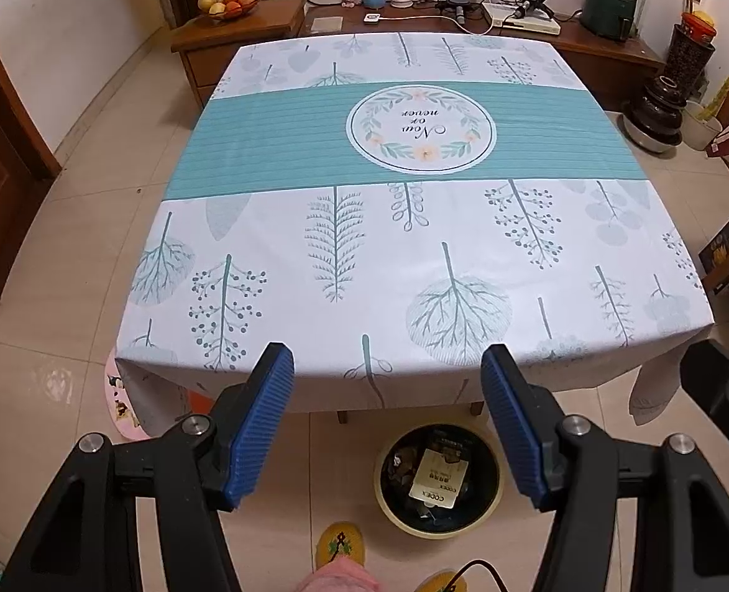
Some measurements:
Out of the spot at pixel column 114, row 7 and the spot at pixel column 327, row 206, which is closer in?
the spot at pixel column 327, row 206
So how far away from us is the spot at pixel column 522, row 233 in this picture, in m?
0.394 m
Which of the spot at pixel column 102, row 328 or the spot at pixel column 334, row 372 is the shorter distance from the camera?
the spot at pixel column 334, row 372
